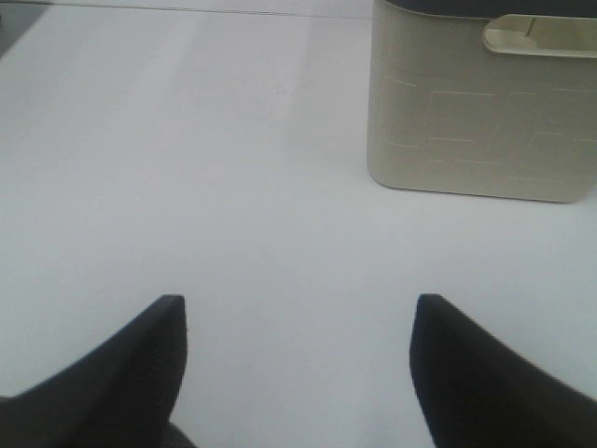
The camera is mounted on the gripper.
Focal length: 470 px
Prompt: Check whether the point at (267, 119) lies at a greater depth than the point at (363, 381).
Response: Yes.

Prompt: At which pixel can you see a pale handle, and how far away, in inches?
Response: (536, 35), 21.8 inches

